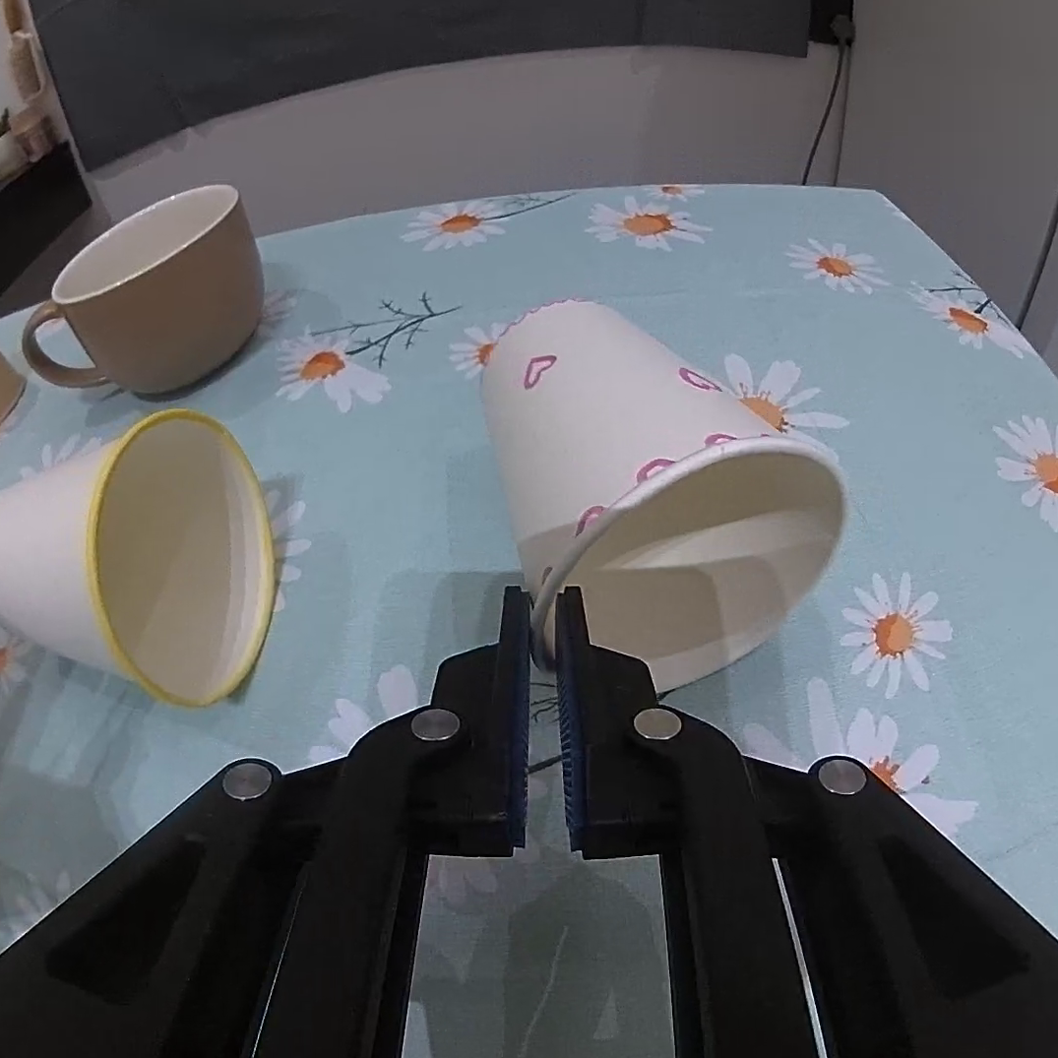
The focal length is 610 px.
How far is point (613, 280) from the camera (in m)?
0.271
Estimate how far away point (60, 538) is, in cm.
11.0
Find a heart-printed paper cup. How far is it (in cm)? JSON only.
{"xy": [691, 523], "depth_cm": 14.9}
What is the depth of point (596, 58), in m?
0.694
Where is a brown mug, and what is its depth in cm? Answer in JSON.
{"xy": [161, 300], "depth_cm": 20.4}
